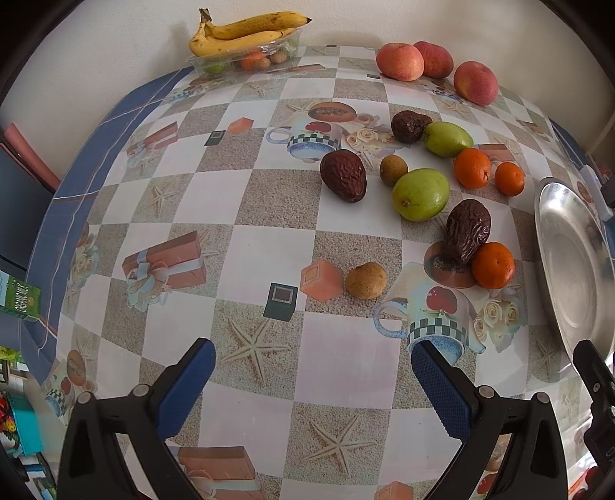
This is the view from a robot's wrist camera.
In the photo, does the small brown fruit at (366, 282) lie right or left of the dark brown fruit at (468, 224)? left
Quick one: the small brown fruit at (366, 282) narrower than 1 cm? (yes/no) no
